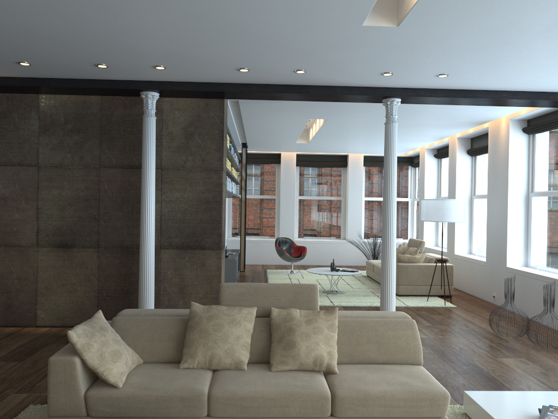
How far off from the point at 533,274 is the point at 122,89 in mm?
6062

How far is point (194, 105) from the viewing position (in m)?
6.08

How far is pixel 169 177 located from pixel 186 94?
3.45ft

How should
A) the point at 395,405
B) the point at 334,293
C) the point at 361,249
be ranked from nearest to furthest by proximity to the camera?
the point at 395,405, the point at 334,293, the point at 361,249

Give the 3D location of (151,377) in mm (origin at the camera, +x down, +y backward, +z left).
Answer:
(1131, -3263, 859)

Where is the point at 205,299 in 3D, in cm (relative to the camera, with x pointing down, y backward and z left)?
(114, -610, 93)

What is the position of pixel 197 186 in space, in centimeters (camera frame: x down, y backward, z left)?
(-29, -609, 103)

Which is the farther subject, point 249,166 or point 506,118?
point 249,166

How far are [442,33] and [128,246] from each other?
14.1ft

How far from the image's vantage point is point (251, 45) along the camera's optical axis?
434cm

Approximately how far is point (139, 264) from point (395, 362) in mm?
3381

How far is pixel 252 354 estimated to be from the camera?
141 inches

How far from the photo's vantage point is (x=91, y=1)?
3.46 metres

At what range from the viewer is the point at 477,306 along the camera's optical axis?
780 centimetres

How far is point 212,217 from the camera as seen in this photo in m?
6.10

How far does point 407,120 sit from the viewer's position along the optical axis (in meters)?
7.84

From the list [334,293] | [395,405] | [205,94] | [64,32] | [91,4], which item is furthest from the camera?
[334,293]

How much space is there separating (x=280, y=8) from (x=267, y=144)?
7.66 metres

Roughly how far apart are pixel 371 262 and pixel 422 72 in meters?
6.15

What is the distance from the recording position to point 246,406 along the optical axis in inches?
120

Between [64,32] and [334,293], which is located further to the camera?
[334,293]

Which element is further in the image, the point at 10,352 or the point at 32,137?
the point at 32,137

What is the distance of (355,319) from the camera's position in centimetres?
377
